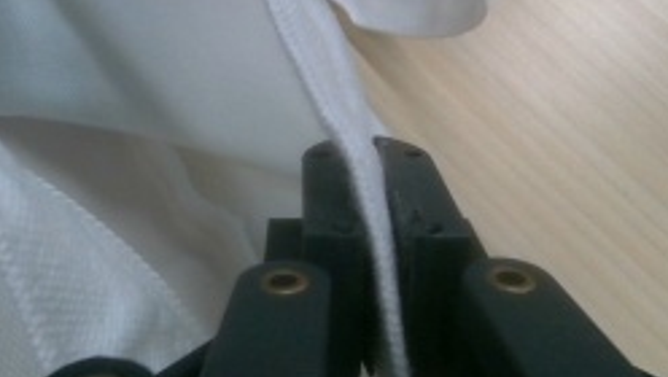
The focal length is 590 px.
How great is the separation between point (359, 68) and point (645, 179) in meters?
0.127

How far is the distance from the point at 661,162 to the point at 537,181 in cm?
6.4

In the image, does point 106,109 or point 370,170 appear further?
point 106,109

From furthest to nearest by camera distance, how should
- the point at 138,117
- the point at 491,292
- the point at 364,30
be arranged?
the point at 364,30, the point at 138,117, the point at 491,292

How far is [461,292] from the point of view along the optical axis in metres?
0.072

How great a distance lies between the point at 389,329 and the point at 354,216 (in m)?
0.016

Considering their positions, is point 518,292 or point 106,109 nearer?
point 518,292

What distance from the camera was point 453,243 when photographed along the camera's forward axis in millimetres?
77

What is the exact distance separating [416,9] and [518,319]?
0.195 m

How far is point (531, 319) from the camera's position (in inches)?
2.56

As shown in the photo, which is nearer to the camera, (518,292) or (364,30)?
(518,292)

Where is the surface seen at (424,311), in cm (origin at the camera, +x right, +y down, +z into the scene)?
(1.2, 1.6, 7.9)

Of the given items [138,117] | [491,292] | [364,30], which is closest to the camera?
[491,292]

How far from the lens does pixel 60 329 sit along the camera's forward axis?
0.313ft

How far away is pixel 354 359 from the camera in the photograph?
81 millimetres

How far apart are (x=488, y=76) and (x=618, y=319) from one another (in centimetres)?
10.6

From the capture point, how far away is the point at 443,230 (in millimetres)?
78

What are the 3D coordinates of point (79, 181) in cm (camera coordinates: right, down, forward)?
(-8.1, -0.2, 18.3)

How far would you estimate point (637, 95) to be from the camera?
0.269m

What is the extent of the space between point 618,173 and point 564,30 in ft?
0.248

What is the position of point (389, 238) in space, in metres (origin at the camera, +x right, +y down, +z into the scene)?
(0.008, 0.007, 0.084)

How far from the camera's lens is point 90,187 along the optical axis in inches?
7.21

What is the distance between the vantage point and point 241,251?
177 mm
